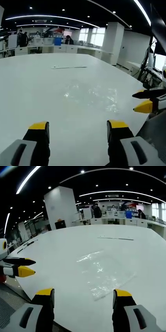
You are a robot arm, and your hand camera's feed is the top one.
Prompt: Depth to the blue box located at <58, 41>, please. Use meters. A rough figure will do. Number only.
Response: 2.14

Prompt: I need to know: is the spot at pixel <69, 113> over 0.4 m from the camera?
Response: No.

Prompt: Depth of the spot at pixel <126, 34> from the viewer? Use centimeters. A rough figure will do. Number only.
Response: 405

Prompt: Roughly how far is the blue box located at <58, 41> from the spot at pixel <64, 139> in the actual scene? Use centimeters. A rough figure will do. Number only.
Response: 250

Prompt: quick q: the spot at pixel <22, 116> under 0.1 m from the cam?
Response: No.

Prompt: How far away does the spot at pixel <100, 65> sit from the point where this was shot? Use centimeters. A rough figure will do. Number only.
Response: 90

